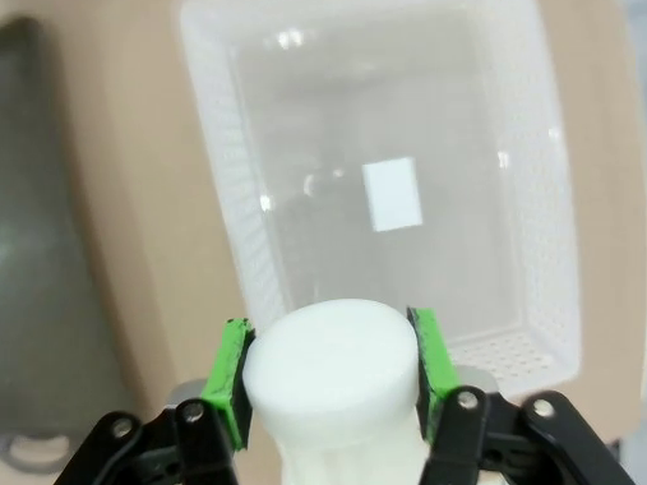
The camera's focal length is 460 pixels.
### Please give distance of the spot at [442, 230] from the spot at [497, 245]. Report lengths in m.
0.048 m

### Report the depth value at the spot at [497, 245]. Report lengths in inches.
13.8 in

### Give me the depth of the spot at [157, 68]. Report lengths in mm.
320 mm

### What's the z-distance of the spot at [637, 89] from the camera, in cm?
32.5 cm

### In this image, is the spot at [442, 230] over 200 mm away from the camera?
yes

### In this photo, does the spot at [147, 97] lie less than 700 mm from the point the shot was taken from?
yes

